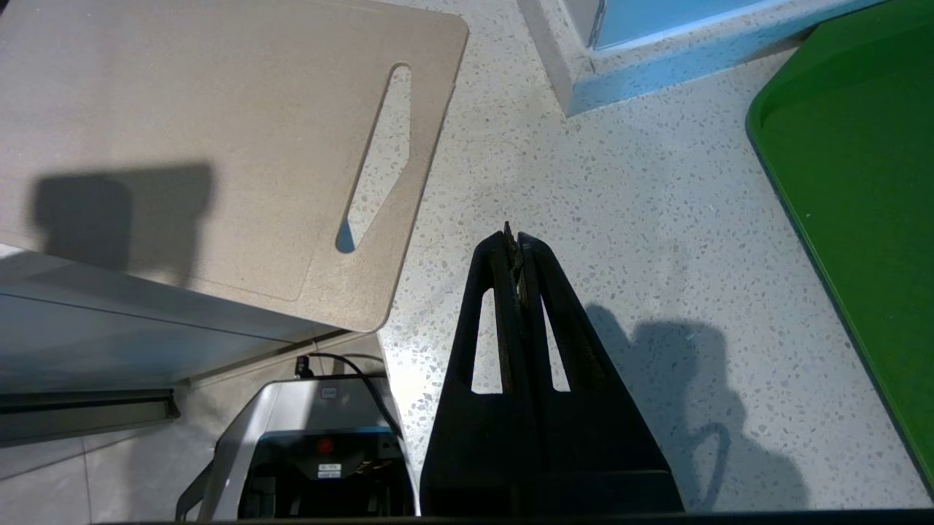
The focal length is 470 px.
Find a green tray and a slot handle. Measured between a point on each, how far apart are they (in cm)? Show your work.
Green tray: at (862, 168), depth ≈ 29.5 cm
Slot handle: at (379, 160), depth ≈ 31.7 cm
Offset across the image ≈ 31.1 cm
Depth offset = 31.7 − 29.5 = 2.2 cm
Total distance = √(offset across the image² + depth offset²) = √(31.1² + 2.2²) = 31.2 cm
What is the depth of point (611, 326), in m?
0.29
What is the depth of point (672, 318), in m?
0.29
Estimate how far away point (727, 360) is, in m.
0.28
